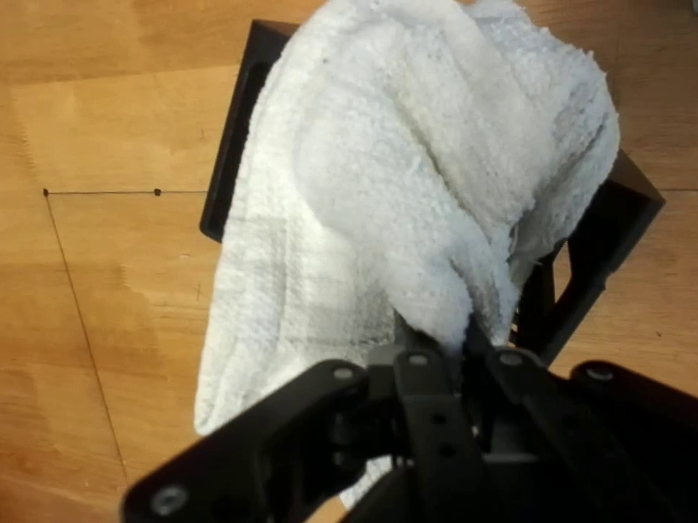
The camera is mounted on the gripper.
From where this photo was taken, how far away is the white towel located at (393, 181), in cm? Around 13.5 cm
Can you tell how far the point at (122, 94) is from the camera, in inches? Around 13.7 in
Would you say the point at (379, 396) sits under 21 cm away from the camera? Yes
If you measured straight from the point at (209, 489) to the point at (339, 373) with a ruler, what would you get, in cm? Around 4.1 cm
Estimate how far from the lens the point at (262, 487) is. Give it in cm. Around 9.0 cm
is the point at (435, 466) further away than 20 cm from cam No
